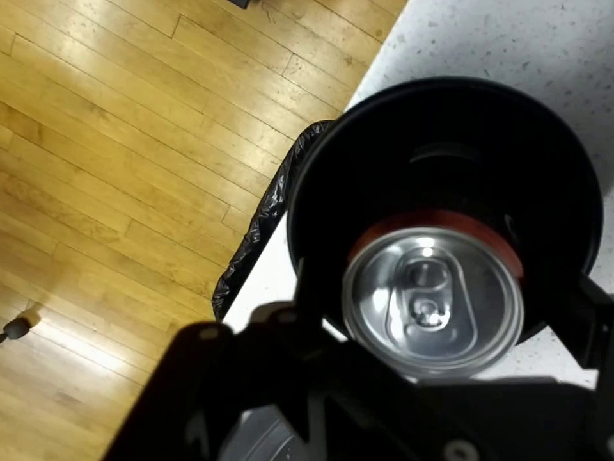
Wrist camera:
### Tell me the distance from the camera to the spot at pixel (457, 404). (Unit: centimetres)
8.8 cm

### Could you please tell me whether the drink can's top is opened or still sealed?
Still sealed

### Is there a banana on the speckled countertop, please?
No

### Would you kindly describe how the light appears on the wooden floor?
Bright, with shiny reflections

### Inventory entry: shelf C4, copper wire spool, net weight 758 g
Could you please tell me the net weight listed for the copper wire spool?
758 g

### Say how far the point at pixel (378, 150) is from the spot at pixel (411, 242). (Unit: centimetres)
5.3 cm

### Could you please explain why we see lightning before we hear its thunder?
Light travels much faster than sound, so the flash reaches us before the thunder does.

### Which has the larger depth value, the point at pixel (378, 150) or the spot at pixel (220, 330)?
the point at pixel (378, 150)

